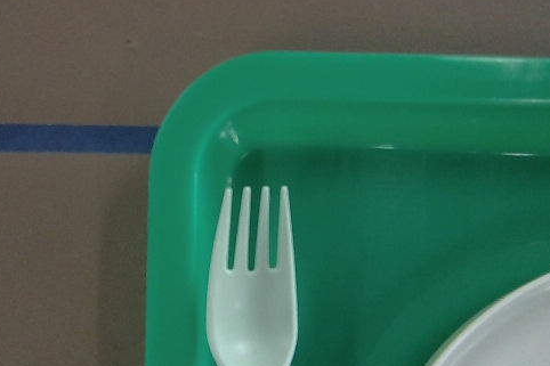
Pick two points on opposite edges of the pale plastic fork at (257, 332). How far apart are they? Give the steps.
Physical span ~ 2.5 cm
Endpoints: (207, 332), (297, 332)
Apparent span = 297 - 207 = 90 px
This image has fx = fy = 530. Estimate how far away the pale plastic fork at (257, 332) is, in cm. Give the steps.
Depth = focal length * physical span / apparent span = 530 * 2.5 / 90 = 14.7 cm
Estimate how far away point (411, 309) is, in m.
0.18
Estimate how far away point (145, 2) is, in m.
0.19
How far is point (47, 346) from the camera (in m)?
0.19
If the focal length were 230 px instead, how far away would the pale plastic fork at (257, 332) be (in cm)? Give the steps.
Depth = focal length * physical span / apparent span = 230 * 2.5 / 90 = 6.4 cm
